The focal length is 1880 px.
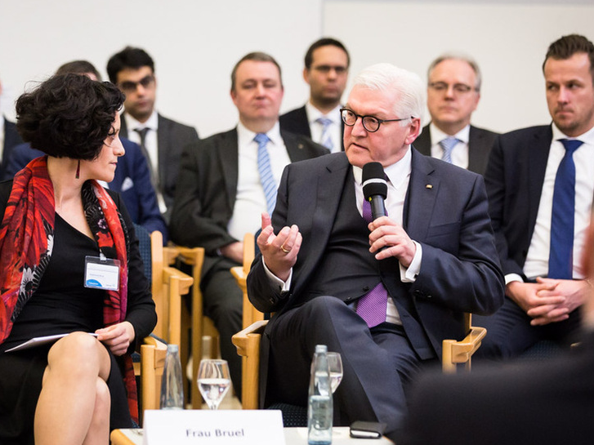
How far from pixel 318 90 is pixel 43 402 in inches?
216

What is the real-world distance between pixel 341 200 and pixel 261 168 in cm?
290

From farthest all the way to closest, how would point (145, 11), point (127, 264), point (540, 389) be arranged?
1. point (145, 11)
2. point (127, 264)
3. point (540, 389)

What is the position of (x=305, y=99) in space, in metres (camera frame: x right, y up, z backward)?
(0.05, 0.79, -12.10)

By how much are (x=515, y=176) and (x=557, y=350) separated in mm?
1050

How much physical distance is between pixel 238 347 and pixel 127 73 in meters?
4.31

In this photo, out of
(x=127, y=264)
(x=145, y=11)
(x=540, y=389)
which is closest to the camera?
(x=540, y=389)

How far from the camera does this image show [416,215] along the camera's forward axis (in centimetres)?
630

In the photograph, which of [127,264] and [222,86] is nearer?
[127,264]

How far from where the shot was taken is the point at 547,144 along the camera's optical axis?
26.4 ft

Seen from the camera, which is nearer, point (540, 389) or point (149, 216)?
point (540, 389)

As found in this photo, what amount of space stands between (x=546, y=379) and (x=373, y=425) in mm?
2837

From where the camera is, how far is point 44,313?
5879 mm

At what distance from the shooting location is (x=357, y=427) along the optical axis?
4.74m

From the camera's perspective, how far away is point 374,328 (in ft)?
20.1

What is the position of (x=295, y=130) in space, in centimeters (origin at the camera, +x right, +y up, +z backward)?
(-1, 51, -1043)

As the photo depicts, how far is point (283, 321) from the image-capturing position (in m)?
5.96

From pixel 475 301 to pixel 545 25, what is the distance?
675 cm

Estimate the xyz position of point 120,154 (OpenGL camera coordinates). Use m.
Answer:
(-0.58, 0.22, -6.18)

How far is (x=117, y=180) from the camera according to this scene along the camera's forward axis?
29.2 feet

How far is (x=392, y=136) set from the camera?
21.0 feet

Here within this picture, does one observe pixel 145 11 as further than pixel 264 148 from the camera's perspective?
Yes

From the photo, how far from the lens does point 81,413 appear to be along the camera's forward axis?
5.20 meters
